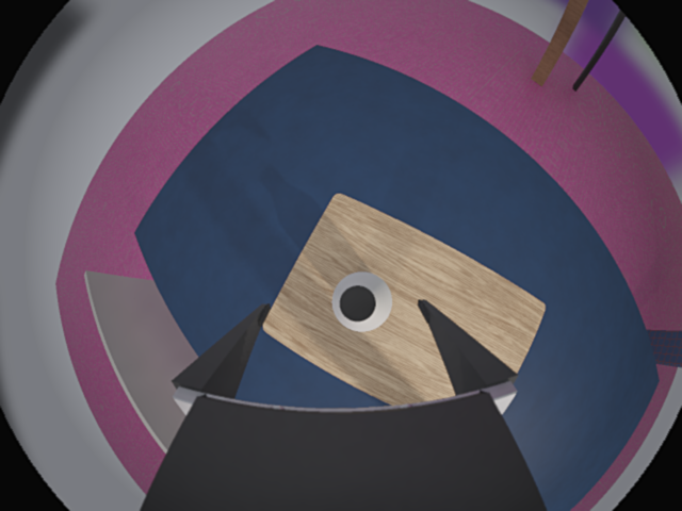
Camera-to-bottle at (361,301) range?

Around 18.4 centimetres.

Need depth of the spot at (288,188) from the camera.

Around 40.8 centimetres.

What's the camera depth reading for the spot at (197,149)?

Around 47.9 centimetres.

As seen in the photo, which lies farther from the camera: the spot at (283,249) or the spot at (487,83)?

The spot at (487,83).

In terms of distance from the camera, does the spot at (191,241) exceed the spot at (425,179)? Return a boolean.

True

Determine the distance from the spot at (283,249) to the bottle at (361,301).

Around 23.9 centimetres.

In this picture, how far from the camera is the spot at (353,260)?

Around 36.6 centimetres.

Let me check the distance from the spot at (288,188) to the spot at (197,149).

Around 32.3 centimetres.

